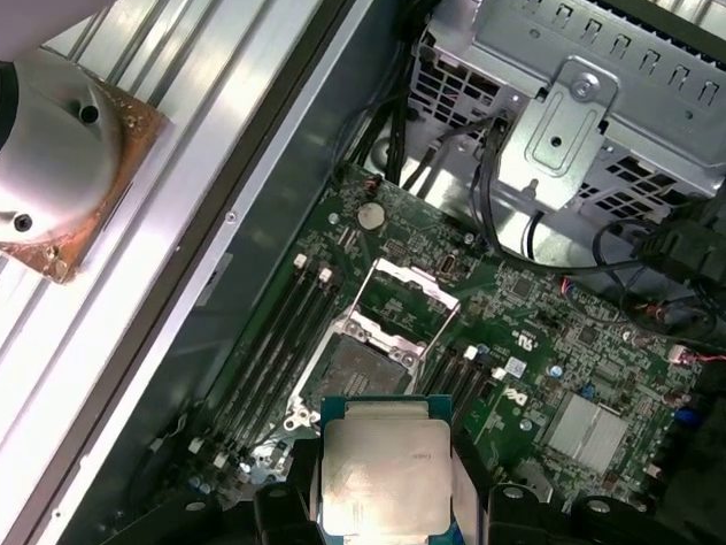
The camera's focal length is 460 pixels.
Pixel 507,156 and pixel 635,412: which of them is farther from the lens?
Pixel 635,412
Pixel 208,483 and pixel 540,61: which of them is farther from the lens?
Pixel 208,483
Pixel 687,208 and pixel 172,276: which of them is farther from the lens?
Pixel 687,208
